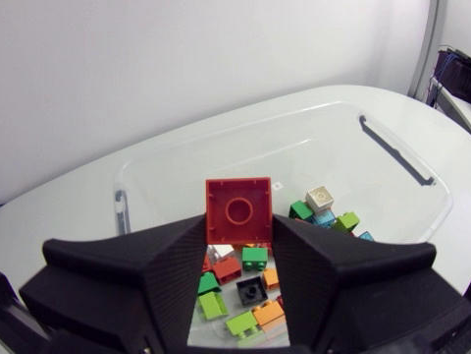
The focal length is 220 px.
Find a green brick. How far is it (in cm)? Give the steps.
Location: (253, 254)
Edge pixels: (242, 258), (267, 258)
Size in the image = 267 - 242 = 25 px
Physical size: about 3.1 cm
Depth = focal length * physical size / size in the image = 220 * 3.1 / 25 = 27.3 cm
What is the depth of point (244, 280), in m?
0.241
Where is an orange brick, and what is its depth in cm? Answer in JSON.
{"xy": [271, 280], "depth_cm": 23.6}
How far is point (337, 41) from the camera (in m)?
0.618
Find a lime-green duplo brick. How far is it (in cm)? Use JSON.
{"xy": [212, 303], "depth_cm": 21.7}
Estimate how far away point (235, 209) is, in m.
0.108
